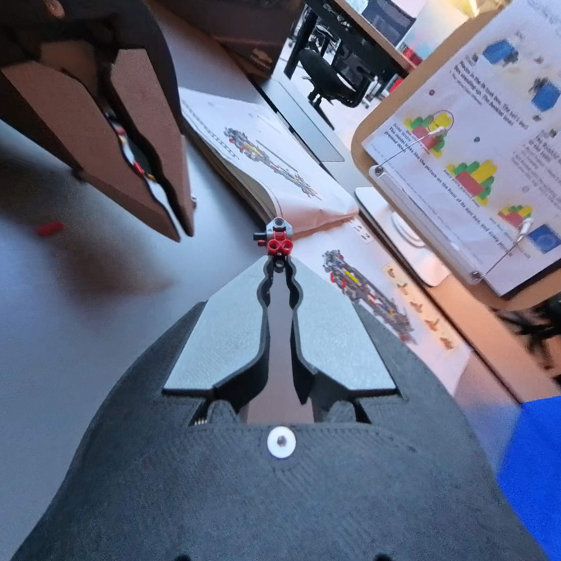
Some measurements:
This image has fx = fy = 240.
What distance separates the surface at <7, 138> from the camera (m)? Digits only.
0.181
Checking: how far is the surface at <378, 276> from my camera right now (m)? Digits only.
0.326
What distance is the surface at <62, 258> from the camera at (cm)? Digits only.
15.9
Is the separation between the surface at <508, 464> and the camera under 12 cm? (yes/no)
no
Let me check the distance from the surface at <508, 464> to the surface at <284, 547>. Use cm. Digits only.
35.6
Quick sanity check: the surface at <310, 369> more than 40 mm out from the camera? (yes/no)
yes
